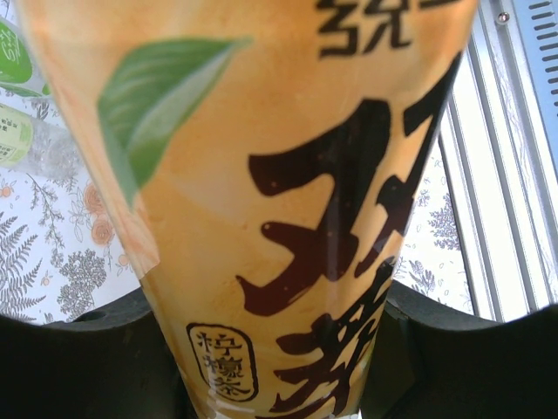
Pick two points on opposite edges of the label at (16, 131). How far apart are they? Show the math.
Real span ~ 4.9 cm
Opposite edges: (16, 111), (16, 163)
Span in pixels = 163 - 111 = 52 px
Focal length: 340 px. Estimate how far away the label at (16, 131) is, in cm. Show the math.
Depth = focal length * real span / span in pixels = 340 * 4.9 / 52 = 32.0 cm
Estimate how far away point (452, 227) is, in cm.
32.1
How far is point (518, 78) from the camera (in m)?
0.32
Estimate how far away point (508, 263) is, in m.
0.31
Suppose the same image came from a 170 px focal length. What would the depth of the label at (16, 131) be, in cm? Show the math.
Depth = focal length * real span / span in pixels = 170 * 4.9 / 52 = 16.0 cm
